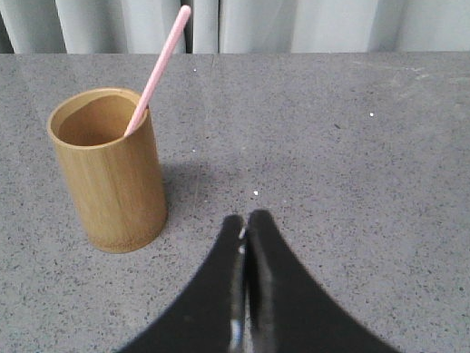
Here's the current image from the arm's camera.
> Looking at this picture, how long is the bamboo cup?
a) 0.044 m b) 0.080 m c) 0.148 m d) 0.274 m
c
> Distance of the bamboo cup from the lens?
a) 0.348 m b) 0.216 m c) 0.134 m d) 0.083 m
a
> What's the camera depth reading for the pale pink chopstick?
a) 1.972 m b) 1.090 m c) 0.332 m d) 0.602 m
c
